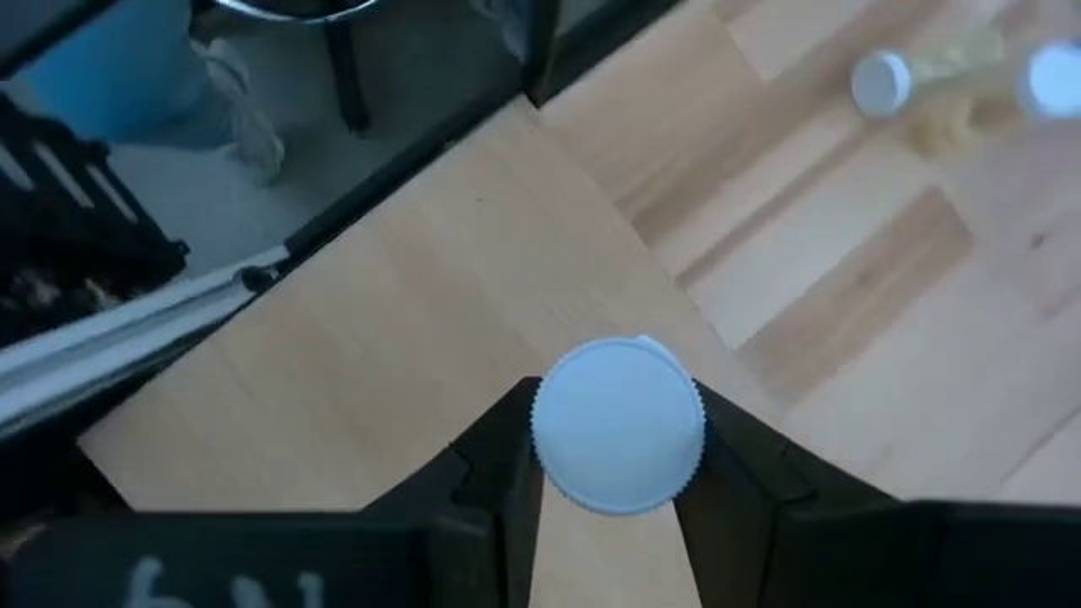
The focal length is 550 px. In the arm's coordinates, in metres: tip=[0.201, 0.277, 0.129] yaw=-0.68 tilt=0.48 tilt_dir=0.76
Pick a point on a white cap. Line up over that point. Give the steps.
White cap: at (617, 404)
Spot straight below the gripper: (600, 401)
Gap right in the image ≈ -0.002 m
Gap up in the image ≈ 0.001 m
Image right, in the arm's axes = (cos(yaw), sin(yaw)) = (cos(-0.68), sin(-0.68)) = (0.778, -0.629)
Image up, in the arm's axes = (-sin(yaw), cos(yaw)) = (0.629, 0.778)
Move = gap right * image right + gap up * image up = -0.002 * (0.778, -0.629) + 0.001 * (0.629, 0.778) = (-0.001, 0.002) m
Target = tip + move = (0.201, 0.277) + (-0.001, 0.002) = (0.200, 0.279) m
Distance to move = sqrt((-0.001)^2 + 0.002^2) = 0.002 m
Lined up already (within 0.02 m)? 0.002 < 0.02, so yes
